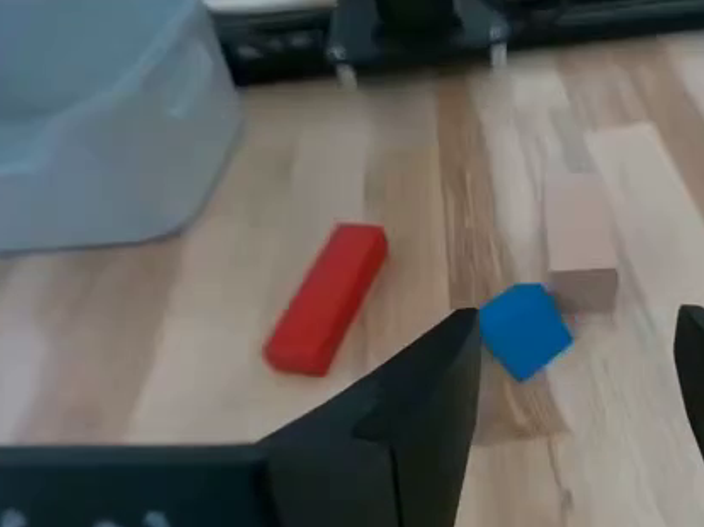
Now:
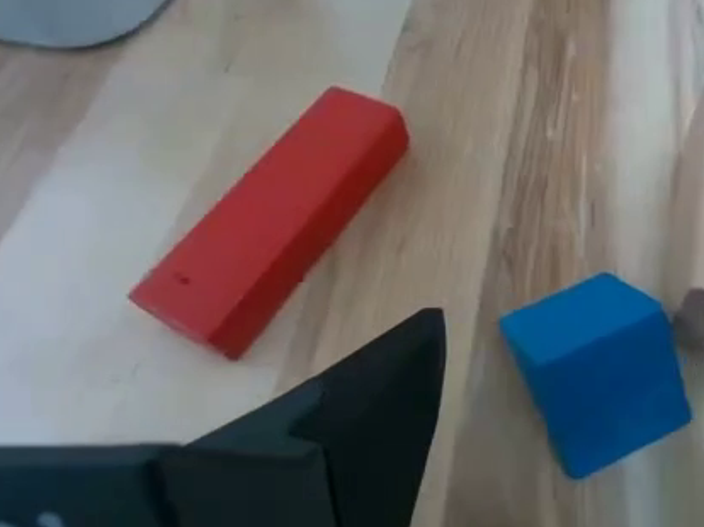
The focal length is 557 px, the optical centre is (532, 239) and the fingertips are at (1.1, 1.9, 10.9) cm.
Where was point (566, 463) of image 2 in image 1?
[515, 375]
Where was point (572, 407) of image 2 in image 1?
[511, 340]
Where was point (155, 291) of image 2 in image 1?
[274, 347]
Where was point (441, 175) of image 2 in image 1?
[411, 258]
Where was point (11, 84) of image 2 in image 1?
[122, 267]
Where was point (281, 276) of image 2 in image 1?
[339, 325]
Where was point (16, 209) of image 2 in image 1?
[158, 332]
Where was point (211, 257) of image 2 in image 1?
[301, 322]
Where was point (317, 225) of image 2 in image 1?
[352, 295]
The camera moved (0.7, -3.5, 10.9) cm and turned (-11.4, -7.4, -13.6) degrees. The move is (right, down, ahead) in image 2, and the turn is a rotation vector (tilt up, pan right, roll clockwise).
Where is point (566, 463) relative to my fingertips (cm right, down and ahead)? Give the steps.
Same point in image 1: (515, 375)
Lens distortion: small
With the camera's turn undone = (515, 375) rotated by (11.4, 7.4, 13.6) degrees = (568, 263)
Parallax in y = 263 - 463 = -200 px
Pixels from centre = 263 - 239 = 24 px
Depth = (focal length * move down - pixels from centre * move ahead) / parallax = (557 * (-3.5) - 24 * 10.9) / (-200) = (-1949.5 - 261.6) / (-200) = -2211.1 / (-200) = 11.1 cm
Right of the camera = (x - centre x) * depth / focal length = (566 - 532) * 11.1 / 557 = 0.7 cm
Down from the camera = (y - centre y) * depth / focal length = (463 - 239) * 11.1 / 557 = 4.5 cm
Offset = (right, down, depth) - fingertips = (0.7, 4.5, 11.1) - (1.1, 1.9, 10.9) = (-0.4, 2.6, 0.2) cm
Between the fingers? no
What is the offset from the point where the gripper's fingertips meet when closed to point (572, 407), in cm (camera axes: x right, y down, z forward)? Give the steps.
Same point in image 1: (511, 340)
Lens distortion: small
With the camera's turn undone = (511, 340) rotated by (11.4, 7.4, 13.6) degrees = (573, 230)
Parallax in y = 230 - 407 = -177 px
Pixels from centre = 230 - 239 = -9 px
Depth = (focal length * move down - pixels from centre * move ahead) / parallax = (557 * (-3.5) - (-9) * 10.9) / (-177) = (-1949.5 - (-98.1)) / (-177) = -1851.4 / (-177) = 10.5 cm
Right of the camera = (x - centre x) * depth / focal length = (572 - 532) * 10.5 / 557 = 0.8 cm
Down from the camera = (y - centre y) * depth / focal length = (407 - 239) * 10.5 / 557 = 3.2 cm
Offset = (right, down, depth) - fingertips = (0.8, 3.2, 10.5) - (1.1, 1.9, 10.9) = (-0.3, 1.3, -0.4) cm
Between the fingers? maybe
